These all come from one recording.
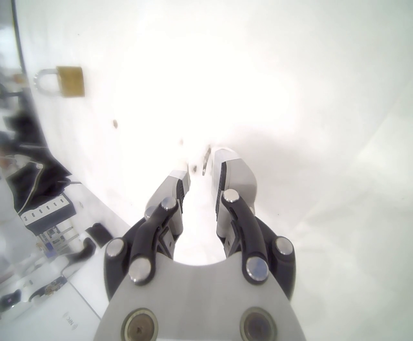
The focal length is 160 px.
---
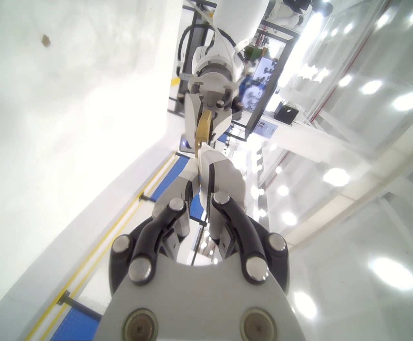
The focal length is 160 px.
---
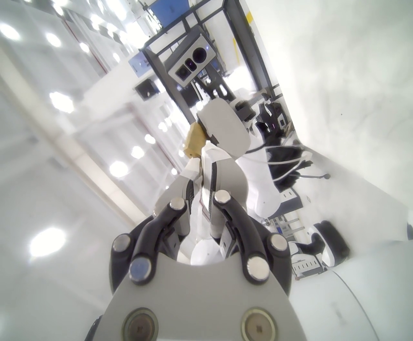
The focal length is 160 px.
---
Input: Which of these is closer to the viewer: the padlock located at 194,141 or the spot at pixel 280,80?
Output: The padlock located at 194,141.
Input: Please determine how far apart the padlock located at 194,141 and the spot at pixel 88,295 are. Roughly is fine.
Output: It's about 403 cm.
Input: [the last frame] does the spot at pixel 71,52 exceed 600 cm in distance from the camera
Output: no
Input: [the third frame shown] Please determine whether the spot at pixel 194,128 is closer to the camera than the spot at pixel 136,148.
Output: yes
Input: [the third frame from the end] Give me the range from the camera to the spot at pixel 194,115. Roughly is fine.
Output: 15 cm.
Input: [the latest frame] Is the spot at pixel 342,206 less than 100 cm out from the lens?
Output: no
